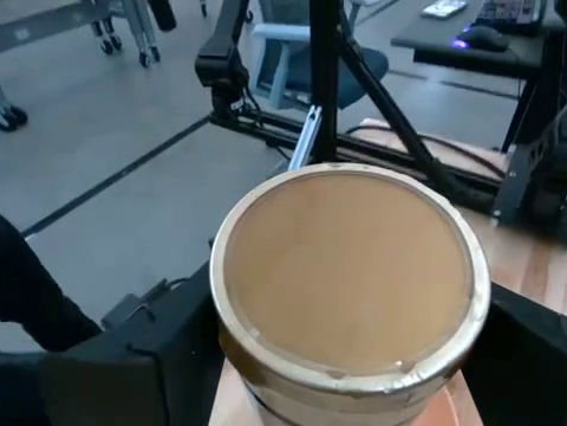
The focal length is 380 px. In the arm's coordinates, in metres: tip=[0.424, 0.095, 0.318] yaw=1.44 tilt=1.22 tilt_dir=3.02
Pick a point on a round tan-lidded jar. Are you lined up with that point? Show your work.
Round tan-lidded jar: at (349, 270)
Where the gripper would land, going straight down: (341, 279)
Error right in the picture ~ 0.000 m
Error up in the picture ~ -0.014 m, ignoring height (the point only appears above the landing spot because of the viewpoint)
Picture right, in the arm's axes = (cos(yaw), sin(yaw)) = (cos(1.44), sin(1.44)) = (0.130, 0.991)
Picture up, in the arm's axes = (-sin(yaw), cos(yaw)) = (-0.991, 0.130)
Move = error right * picture right + error up * picture up = 0.000 * (0.130, 0.991) + (-0.014) * (-0.991, 0.130) = (0.014, -0.002) m
New position = tip + move = (0.424, 0.095) + (0.014, -0.002) = (0.438, 0.093) m
Distance to move = sqrt(0.014**2 + (-0.002)**2) = 0.014 m
Lined up (within 0.02 m)? 0.014 < 0.02, so yes
